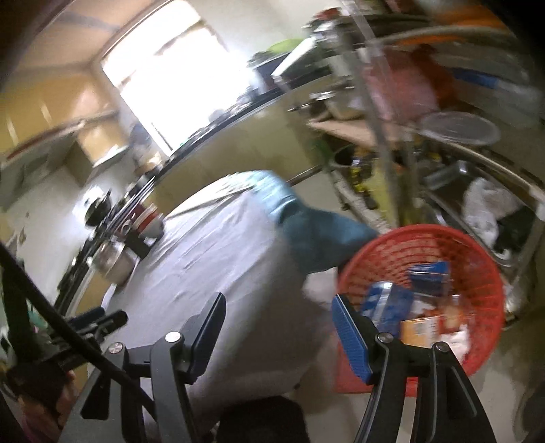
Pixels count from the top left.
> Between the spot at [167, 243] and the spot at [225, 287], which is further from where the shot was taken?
spot at [167, 243]
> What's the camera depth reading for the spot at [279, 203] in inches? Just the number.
15.9
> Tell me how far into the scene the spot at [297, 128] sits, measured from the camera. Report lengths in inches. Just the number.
57.7
